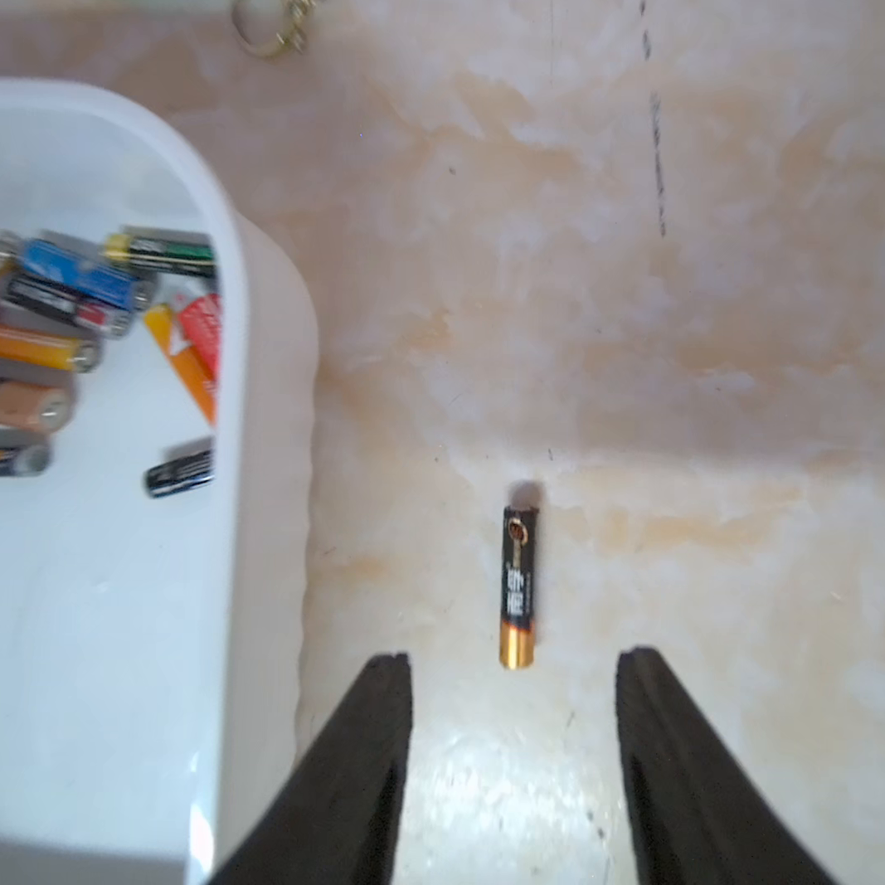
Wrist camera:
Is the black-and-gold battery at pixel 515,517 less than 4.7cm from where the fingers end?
No
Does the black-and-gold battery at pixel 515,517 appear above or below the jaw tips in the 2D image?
Above
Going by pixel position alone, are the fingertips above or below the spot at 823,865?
Above
